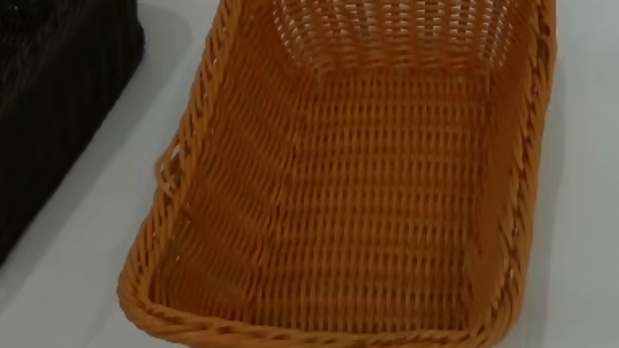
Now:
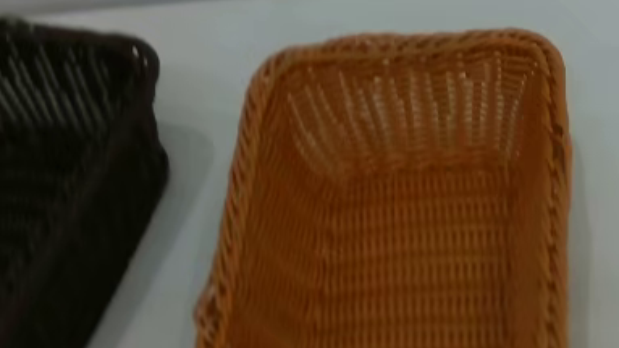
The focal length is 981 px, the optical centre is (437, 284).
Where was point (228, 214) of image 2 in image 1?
[201, 77]
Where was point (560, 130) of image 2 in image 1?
[546, 30]
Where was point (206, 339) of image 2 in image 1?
[165, 193]
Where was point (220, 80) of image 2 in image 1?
out of view
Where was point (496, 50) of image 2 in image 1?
out of view
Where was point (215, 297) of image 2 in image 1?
[180, 156]
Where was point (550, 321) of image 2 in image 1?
[517, 206]
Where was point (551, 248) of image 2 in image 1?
[526, 140]
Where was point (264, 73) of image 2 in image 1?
out of view
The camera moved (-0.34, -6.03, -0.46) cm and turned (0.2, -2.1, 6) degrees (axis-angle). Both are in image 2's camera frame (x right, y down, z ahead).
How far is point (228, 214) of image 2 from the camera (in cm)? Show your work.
Same point in image 1: (201, 77)
Lens distortion: small
With the camera's turn undone = (201, 77) rotated by (-0.2, 2.1, -6) degrees = (219, 106)
Parallax in y = 106 - 214 = -108 px
Pixels from centre = 106 - 284 = -178 px
Depth = (focal length · move down - pixels from centre · move ahead) / parallax = (981 · (-6.03) - (-178) · (-0.46)) / (-108) = (-5915.43 - 81.88) / (-108) = -5997.31 / (-108) = 55.5 cm
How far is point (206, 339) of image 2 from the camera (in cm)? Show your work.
Same point in image 1: (165, 193)
Lens distortion: small
With the camera's turn undone = (165, 193) rotated by (-0.2, 2.1, -6) degrees = (196, 224)
Parallax in y = 224 - 339 = -115 px
Pixels from centre = 224 - 284 = -60 px
Depth = (focal length · move down - pixels from centre · move ahead) / parallax = (981 · (-6.03) - (-60) · (-0.46)) / (-115) = (-5915.43 - 27.6) / (-115) = -5943.03 / (-115) = 51.7 cm
